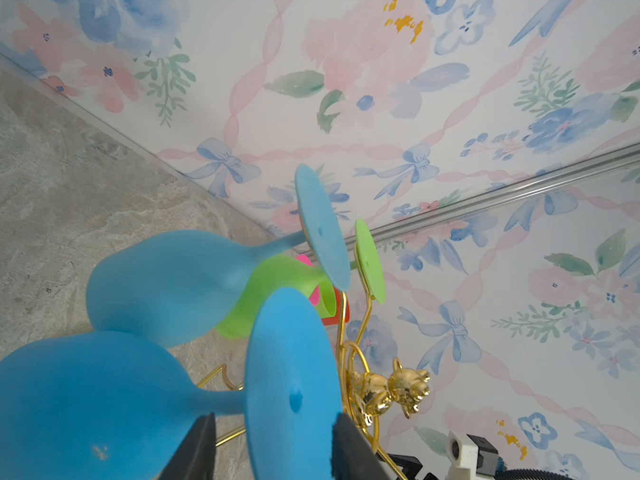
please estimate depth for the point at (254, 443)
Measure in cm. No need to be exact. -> Approximately 8 centimetres.
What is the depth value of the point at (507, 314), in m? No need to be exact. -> Approximately 0.83 metres.
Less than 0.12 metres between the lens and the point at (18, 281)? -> No.
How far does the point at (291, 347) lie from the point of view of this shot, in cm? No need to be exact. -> Approximately 12 centimetres.
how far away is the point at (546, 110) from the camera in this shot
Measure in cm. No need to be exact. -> Approximately 66 centimetres.
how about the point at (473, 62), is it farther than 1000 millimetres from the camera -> No.
